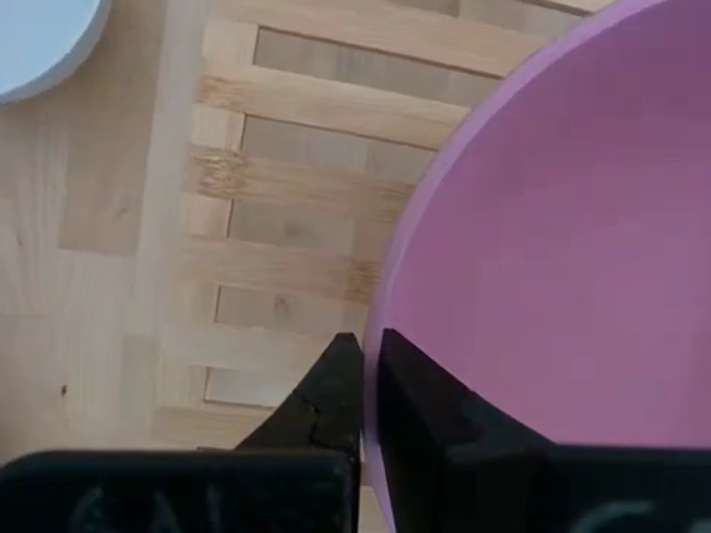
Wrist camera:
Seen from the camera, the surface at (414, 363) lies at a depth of 0.087m.
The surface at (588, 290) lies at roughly 0.140m from the camera.
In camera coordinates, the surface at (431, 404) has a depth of 0.071m.
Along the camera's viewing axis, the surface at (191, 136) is 0.292m out.
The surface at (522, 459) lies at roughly 0.041m from the camera.
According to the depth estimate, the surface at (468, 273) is 0.125m from the camera.
